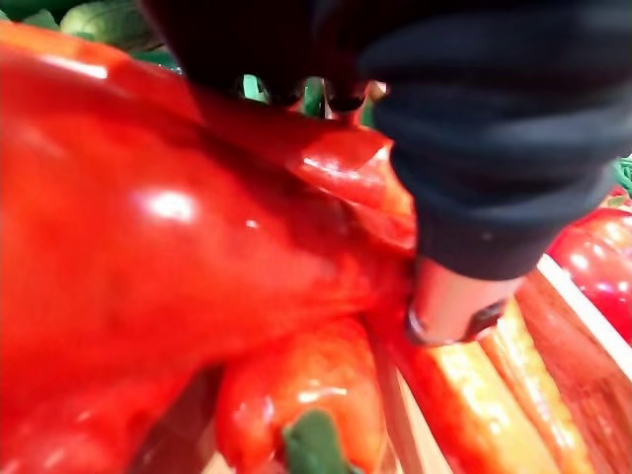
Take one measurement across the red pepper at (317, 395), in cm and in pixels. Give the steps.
Physical size ≈ 4.5 cm
Opposite edges: (218, 395), (379, 395)
Apparent size = 379 - 218 = 161 px
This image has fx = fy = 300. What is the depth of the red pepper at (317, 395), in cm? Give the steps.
Distance from the camera = focal length × physical size / apparent size = 300 × 4.5 / 161 = 8.4 cm
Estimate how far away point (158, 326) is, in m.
0.06
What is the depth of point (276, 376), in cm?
8.1
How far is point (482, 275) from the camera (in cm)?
7.0
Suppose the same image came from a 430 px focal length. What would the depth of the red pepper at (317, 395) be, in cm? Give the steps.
Distance from the camera = focal length × physical size / apparent size = 430 × 4.5 / 161 = 12.0 cm
